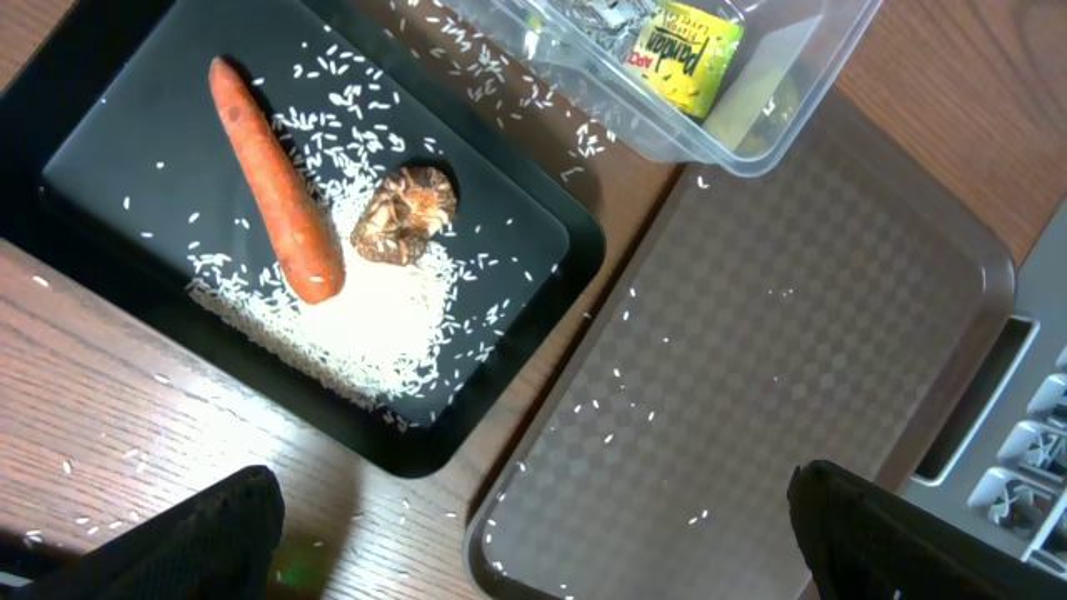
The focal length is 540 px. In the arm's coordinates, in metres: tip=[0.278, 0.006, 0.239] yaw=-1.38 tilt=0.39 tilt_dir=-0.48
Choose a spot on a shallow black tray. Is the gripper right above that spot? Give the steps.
Shallow black tray: at (105, 105)
Where the gripper would land: (436, 295)
Error right in the picture ≈ -0.167 m
Error up in the picture ≈ 0.104 m
Picture right, in the arm's axes = (cos(yaw), sin(yaw)) = (cos(-1.38), sin(-1.38)) = (0.190, -0.982)
Picture up, in the arm's axes = (-sin(yaw), cos(yaw)) = (0.982, 0.190)
Move = error right × picture right + error up × picture up = -0.167 × (0.190, -0.982) + 0.104 × (0.982, 0.190) = (0.070, 0.184) m
Goal = tip + move = (0.278, 0.006) + (0.070, 0.184) = (0.348, 0.190) m
Length of the move = √(0.070² + 0.184²) = 0.197 m
Lined up (within 0.02 m)? 0.197 ≥ 0.02, so no
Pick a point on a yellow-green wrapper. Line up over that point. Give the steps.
Yellow-green wrapper: at (687, 42)
Where the gripper would land: (436, 295)
Error right in the picture ≈ 0.151 m
Error up in the picture ≈ 0.152 m
Picture right, in the arm's axes = (cos(yaw), sin(yaw)) = (cos(-1.38), sin(-1.38)) = (0.190, -0.982)
Picture up, in the arm's axes = (-sin(yaw), cos(yaw)) = (0.982, 0.190)
Move = error right × picture right + error up × picture up = 0.151 × (0.190, -0.982) + 0.152 × (0.982, 0.190) = (0.178, -0.119) m
Goal = tip + move = (0.278, 0.006) + (0.178, -0.119) = (0.456, -0.113) m
Length of the move = √(0.178² + (-0.119)²) = 0.214 m
Lined up to begin with (within 0.02 m)? 0.214 ≥ 0.02, so no
